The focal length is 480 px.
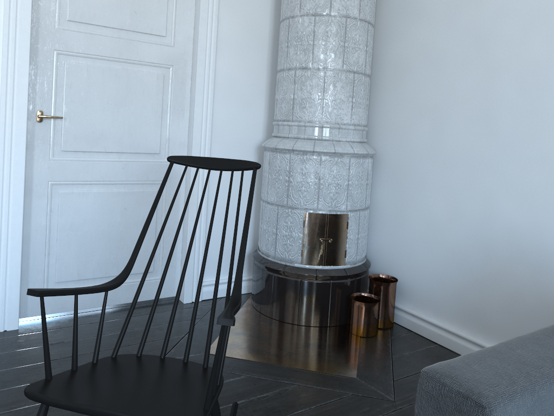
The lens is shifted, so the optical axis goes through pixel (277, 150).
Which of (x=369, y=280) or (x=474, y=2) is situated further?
(x=369, y=280)

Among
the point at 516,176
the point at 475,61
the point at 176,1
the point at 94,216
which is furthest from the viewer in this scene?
the point at 176,1

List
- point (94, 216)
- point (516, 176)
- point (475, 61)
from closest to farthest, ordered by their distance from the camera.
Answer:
point (516, 176), point (475, 61), point (94, 216)

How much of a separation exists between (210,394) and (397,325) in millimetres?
1909

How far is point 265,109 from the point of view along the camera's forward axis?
3279mm

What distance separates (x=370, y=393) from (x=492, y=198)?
1.13 m

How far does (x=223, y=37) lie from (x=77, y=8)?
873 mm

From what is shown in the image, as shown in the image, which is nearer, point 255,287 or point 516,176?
point 516,176

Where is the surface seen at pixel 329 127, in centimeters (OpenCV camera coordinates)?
(31, -14, 280)

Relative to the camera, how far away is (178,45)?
2963mm

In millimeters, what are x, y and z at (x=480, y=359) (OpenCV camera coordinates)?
(604, 618, 1412)

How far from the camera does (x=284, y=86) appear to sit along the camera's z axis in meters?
2.93

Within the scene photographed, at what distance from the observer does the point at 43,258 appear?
2.63 m

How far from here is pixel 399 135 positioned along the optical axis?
2966 mm

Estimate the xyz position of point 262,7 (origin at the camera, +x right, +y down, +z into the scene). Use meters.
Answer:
(-0.10, -0.96, 3.21)

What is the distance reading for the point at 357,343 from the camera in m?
2.59

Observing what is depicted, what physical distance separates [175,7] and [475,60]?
1778 millimetres

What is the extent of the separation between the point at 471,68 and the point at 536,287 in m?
1.14

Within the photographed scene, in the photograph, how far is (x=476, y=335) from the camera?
2.48 metres

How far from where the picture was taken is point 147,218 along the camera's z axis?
5.88 feet

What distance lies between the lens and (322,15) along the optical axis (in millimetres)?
2789

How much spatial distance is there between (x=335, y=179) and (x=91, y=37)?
1605mm

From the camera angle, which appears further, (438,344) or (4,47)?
(438,344)
